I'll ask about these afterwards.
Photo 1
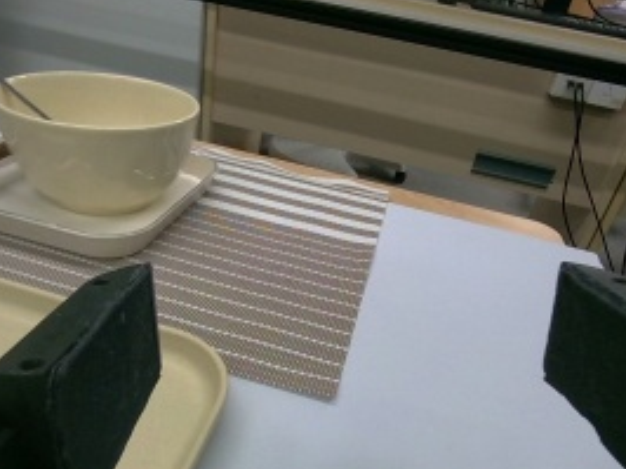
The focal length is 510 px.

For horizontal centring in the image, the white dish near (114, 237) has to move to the right.
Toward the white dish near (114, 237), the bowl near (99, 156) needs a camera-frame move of 8 millimeters right, 44 millimeters down and 2 millimeters back.
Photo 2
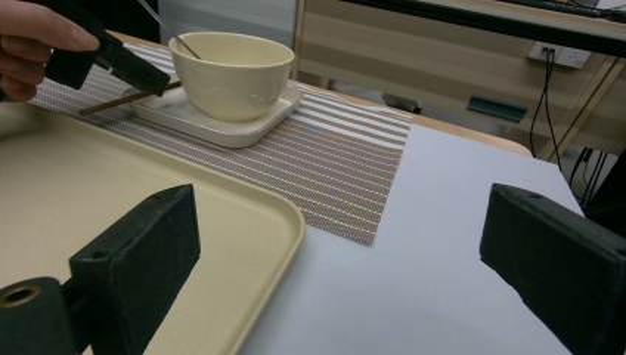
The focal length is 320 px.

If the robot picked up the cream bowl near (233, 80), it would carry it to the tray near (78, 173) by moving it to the left in the frame.
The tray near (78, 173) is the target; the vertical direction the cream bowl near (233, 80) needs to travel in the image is down.
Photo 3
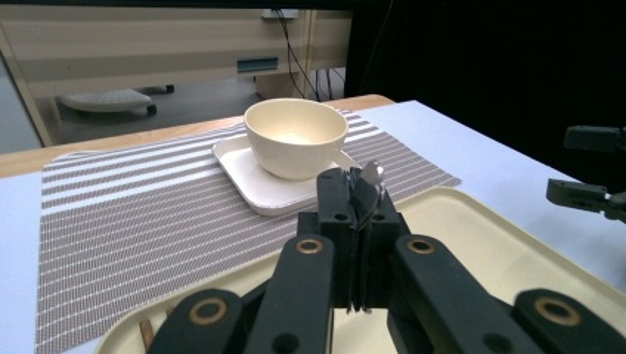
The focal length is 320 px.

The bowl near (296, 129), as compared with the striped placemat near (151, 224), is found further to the right in the image.
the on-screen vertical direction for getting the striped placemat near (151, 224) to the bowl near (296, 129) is up
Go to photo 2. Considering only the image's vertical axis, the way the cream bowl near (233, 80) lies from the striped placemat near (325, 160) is up.
